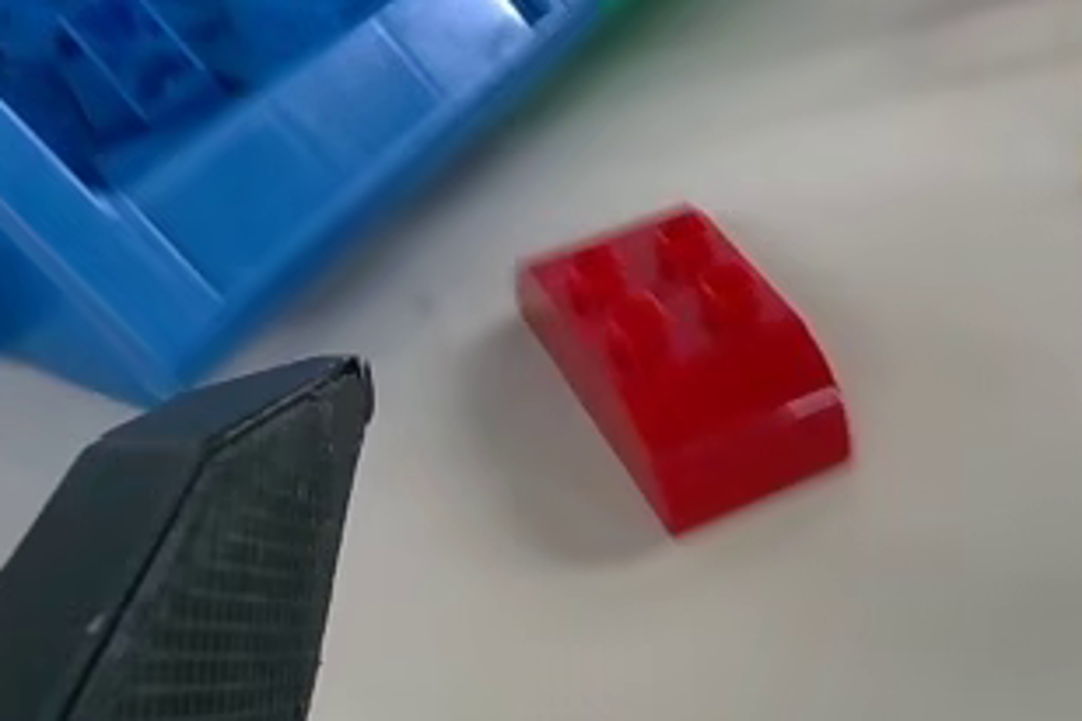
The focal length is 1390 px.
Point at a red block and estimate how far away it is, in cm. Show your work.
Pixel: (705, 376)
Opposite edges: (595, 422), (781, 298)
Apparent size = sqrt((781 - 595)**2 + (422 - 298)**2) = 224 px
Actual size ~ 3.5 cm
Distance from the camera = focal length * actual size / apparent size = 1390 * 3.5 / 224 = 21.7 cm
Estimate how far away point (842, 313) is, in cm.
23.6
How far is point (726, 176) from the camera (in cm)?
27.1
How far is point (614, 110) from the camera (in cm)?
29.5
